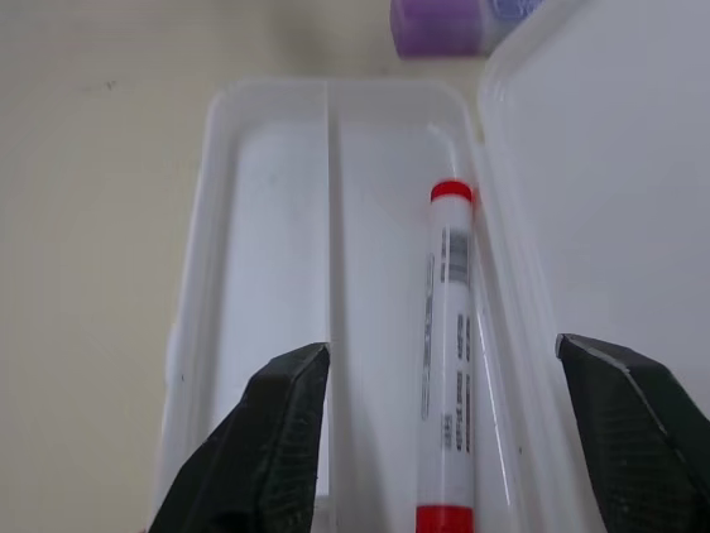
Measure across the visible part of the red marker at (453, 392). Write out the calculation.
Real size: about 1.4 cm
Opposite edges: (423, 392), (473, 392)
Size in the image = 473 - 423 = 50 px
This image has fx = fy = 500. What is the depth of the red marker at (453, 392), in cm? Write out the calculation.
Depth = focal length * real size / size in the image = 500 * 1.4 / 50 = 14.0 cm
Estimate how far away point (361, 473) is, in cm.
12.8
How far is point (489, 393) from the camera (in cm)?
13.6
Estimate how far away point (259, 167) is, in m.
0.171
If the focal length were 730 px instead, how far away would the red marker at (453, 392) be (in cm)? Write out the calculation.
Depth = focal length * real size / size in the image = 730 * 1.4 / 50 = 20.4 cm
